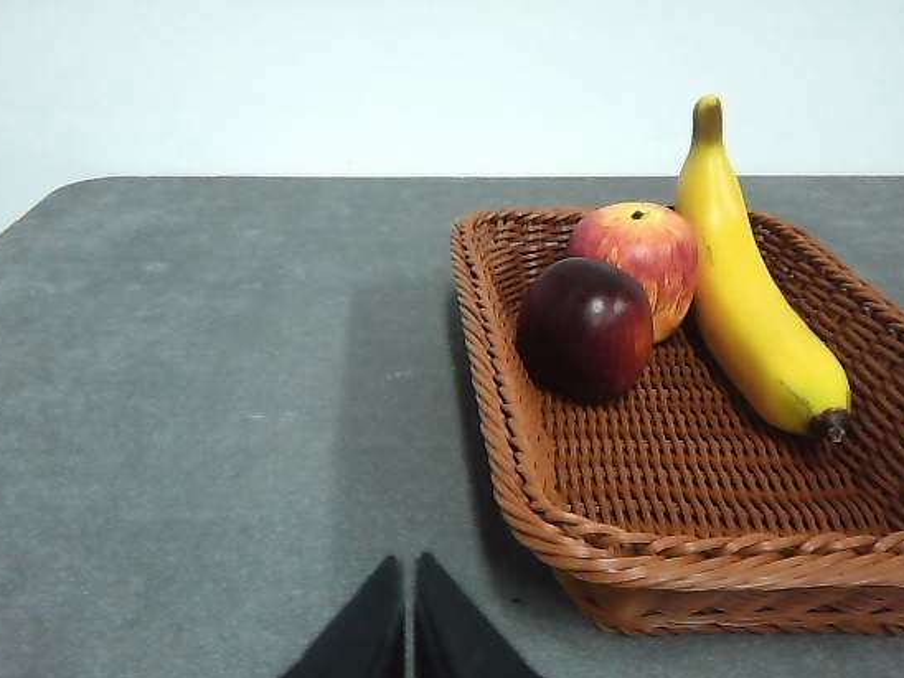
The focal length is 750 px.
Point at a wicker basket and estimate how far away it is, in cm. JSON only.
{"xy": [645, 546], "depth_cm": 20.8}
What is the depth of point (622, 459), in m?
0.324
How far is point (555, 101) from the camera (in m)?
0.672
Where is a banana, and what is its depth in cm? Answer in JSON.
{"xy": [744, 289], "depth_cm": 37.1}
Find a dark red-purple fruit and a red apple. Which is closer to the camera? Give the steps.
Dark red-purple fruit: pixel (583, 327), depth ≈ 33.2 cm
Red apple: pixel (637, 254), depth ≈ 36.7 cm
Comparison: 33.2 < 36.7
Closer to the camera: dark red-purple fruit
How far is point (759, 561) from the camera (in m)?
0.207
